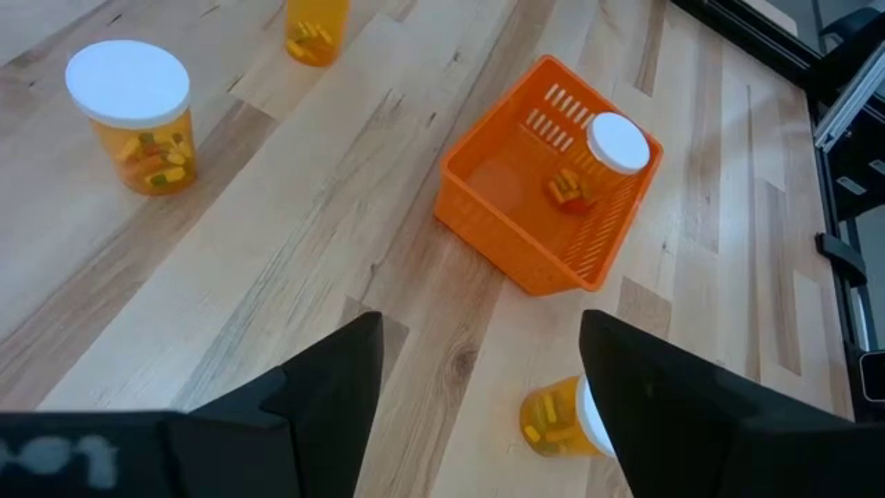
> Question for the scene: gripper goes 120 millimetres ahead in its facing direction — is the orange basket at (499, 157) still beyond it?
Yes.
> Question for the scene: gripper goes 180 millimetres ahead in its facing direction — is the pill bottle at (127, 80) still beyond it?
No.
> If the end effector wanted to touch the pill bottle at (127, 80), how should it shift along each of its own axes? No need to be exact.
In the end effector's frame, the offset from the fingertips to the pill bottle at (127, 80) is 147 millimetres to the left, 60 millimetres up and 107 millimetres forward.
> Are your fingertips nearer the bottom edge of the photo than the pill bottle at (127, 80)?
Yes.
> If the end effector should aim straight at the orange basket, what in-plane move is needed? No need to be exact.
Shift it 30 millimetres to the right and 7 millimetres up.
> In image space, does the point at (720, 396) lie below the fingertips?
Yes.
